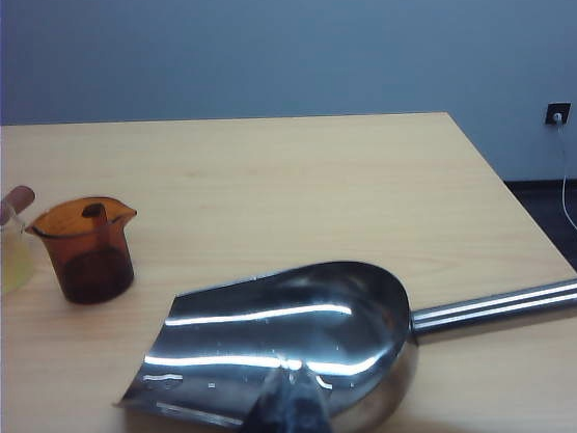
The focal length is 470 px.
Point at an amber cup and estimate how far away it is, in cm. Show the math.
Location: (84, 248)
Opposite edges: (69, 200), (121, 293)
Size in the image = √((121 − 69)² + (293 − 200)²) = 107 px
True size ≈ 8.1 cm
Depth = focal length × true size ÷ size in the image = 470 × 8.1 ÷ 107 = 35.6 cm
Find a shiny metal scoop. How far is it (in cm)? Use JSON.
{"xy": [301, 343], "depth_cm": 28.9}
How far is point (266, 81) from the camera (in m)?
1.74
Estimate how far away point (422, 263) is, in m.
0.39
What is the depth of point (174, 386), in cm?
27.9
